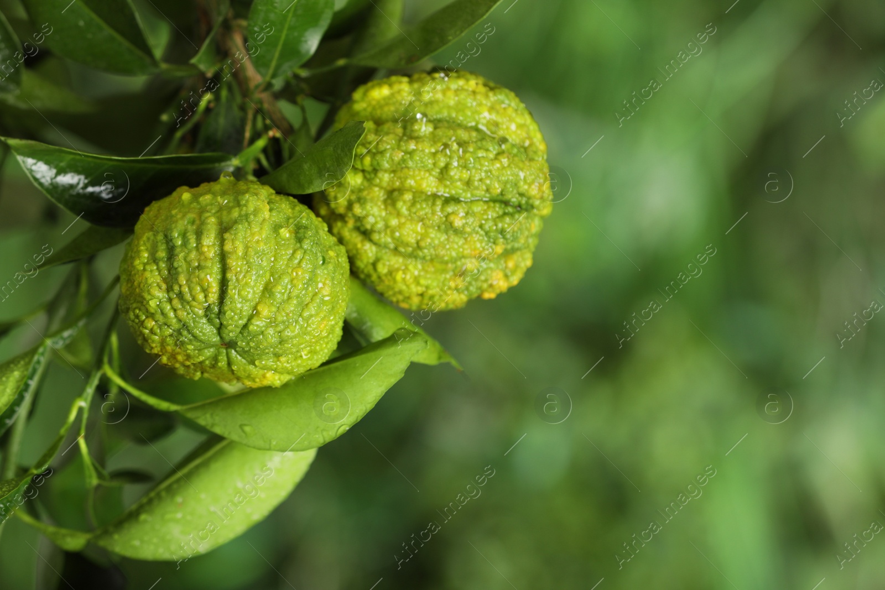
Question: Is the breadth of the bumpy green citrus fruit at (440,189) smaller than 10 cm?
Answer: yep

